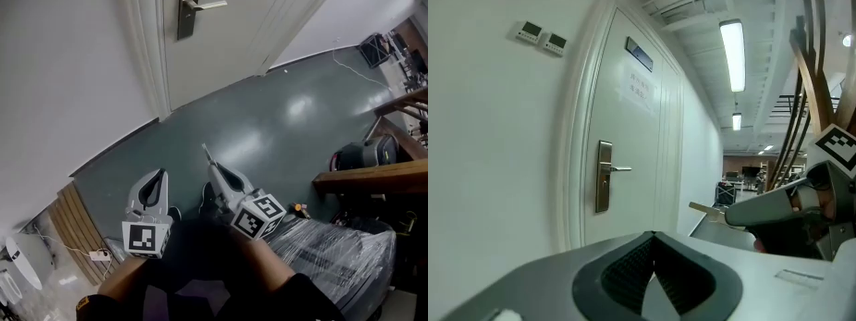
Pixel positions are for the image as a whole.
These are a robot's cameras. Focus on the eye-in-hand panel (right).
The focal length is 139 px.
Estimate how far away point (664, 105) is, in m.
1.052
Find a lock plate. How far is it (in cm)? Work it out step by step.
Pixel: (605, 175)
Opposite edges: (602, 211), (605, 141)
Apparent size = sqrt((605 - 602)**2 + (211 - 141)**2) = 70 px
Real size ~ 32.6 cm
Distance = focal length * real size / apparent size = 139 * 32.6 / 70 = 64.7 cm
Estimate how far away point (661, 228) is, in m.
1.119
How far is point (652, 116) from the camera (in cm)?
91.8
